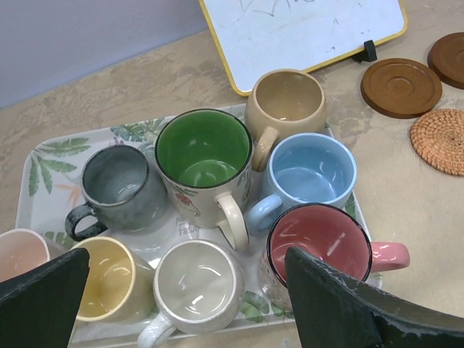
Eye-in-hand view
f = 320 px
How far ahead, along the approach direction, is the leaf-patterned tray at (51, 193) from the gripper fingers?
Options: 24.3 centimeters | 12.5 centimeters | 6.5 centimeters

24.3 centimeters

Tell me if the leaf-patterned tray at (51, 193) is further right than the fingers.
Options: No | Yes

No

